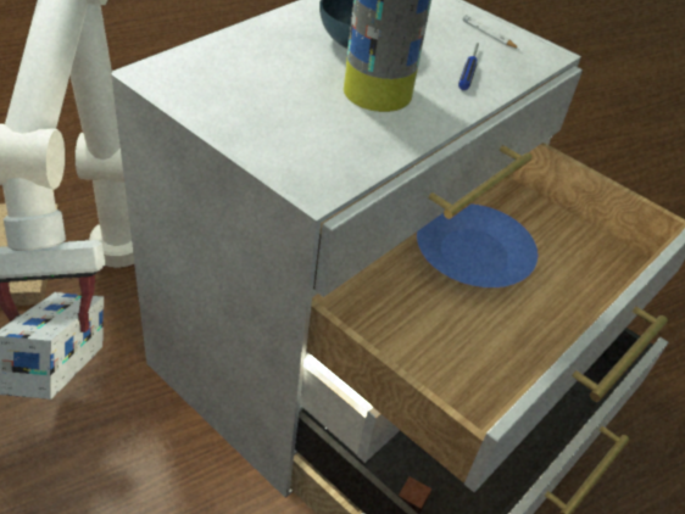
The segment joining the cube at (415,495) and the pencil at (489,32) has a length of 57 centimetres.
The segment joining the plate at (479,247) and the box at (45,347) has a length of 53 centimetres.
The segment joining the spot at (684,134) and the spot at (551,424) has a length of 105 centimetres.
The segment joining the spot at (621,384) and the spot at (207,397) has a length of 55 centimetres.
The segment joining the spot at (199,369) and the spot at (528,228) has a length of 48 centimetres.
